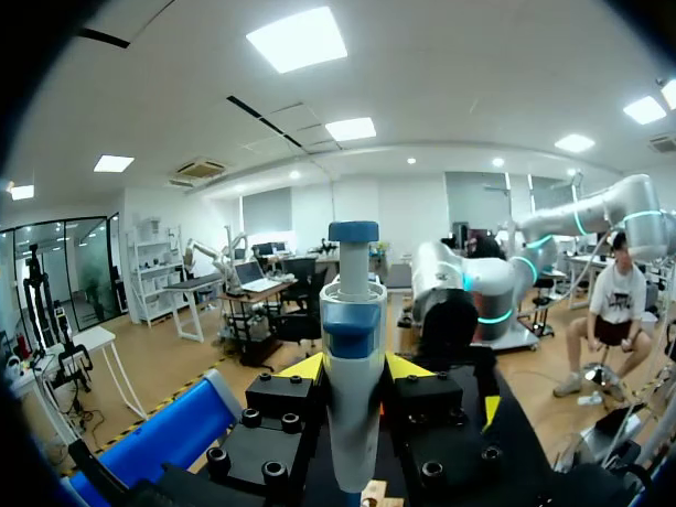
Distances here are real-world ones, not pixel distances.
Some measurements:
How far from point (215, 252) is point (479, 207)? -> 17.2 ft
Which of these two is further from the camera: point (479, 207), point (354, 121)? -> Point (479, 207)
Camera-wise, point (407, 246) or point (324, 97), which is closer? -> Point (324, 97)
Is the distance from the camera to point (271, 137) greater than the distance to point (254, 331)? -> Yes
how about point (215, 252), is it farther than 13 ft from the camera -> No
